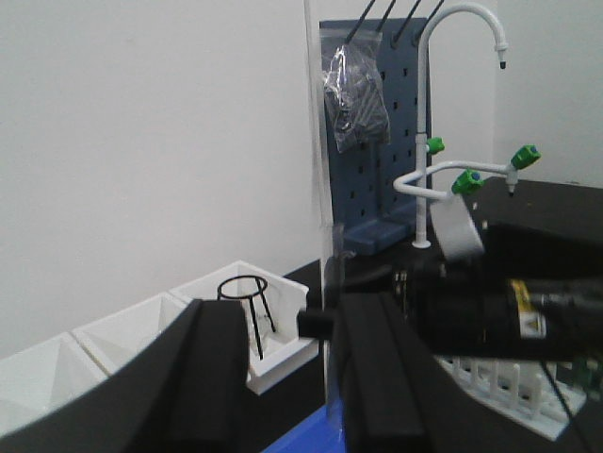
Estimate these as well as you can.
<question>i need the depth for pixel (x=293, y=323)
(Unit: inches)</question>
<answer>30.8 in.</answer>
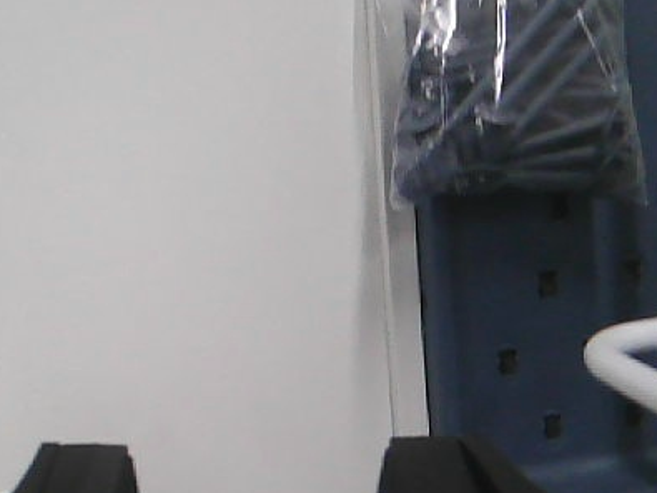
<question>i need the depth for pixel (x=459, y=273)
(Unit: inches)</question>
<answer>24.9 in.</answer>
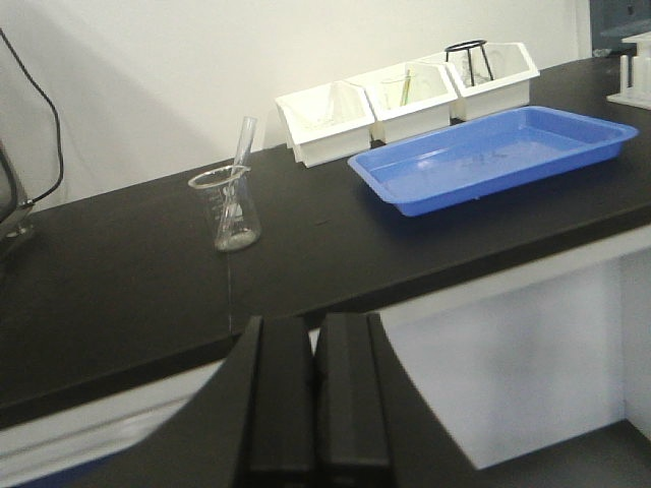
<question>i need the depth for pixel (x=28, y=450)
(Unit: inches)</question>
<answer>19.5 in.</answer>
